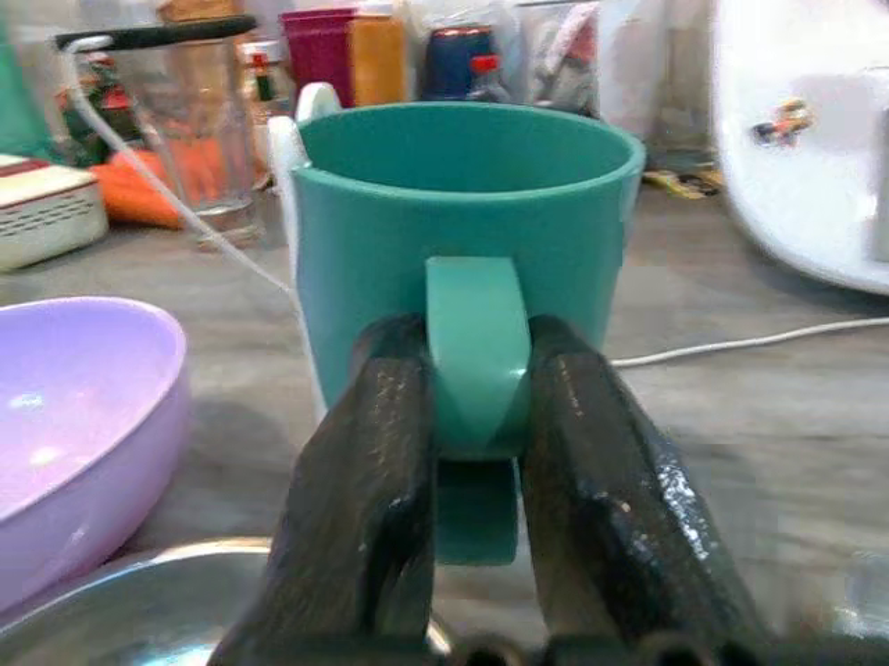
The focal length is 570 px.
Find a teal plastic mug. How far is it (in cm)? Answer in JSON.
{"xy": [467, 264], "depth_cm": 9.4}
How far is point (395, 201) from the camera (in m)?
0.09
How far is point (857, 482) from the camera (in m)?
0.20
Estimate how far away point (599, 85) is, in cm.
50.6
